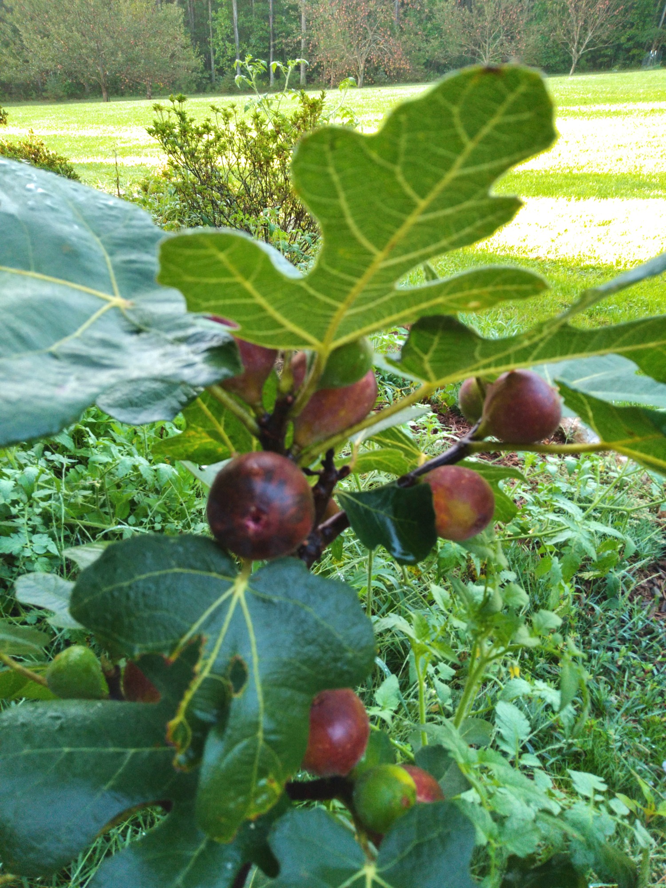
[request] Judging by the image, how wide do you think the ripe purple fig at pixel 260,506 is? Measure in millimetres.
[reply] 43 mm or so.
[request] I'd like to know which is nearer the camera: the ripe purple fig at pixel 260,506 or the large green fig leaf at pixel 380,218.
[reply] That would be the large green fig leaf.
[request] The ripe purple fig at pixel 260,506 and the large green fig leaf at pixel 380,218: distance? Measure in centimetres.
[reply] Roughly 12.5 cm.
